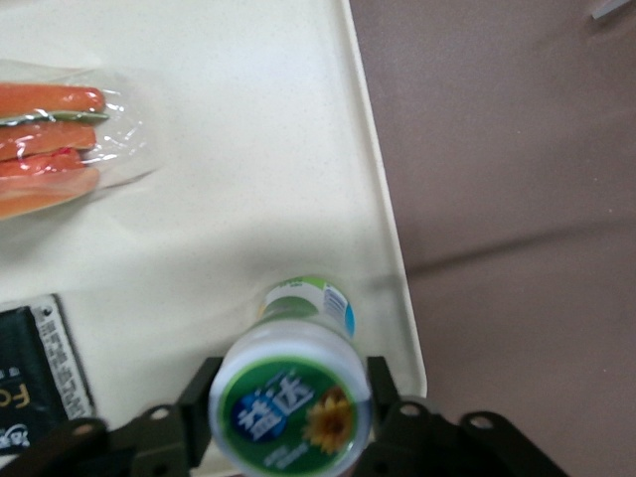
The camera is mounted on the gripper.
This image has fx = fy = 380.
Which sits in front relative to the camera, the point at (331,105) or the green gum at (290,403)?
green gum at (290,403)
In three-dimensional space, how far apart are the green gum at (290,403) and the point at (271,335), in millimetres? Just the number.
22
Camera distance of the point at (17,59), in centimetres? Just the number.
18.4
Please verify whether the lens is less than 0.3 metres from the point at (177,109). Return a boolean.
true
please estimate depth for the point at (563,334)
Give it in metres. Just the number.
0.209
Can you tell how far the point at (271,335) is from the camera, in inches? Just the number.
5.0
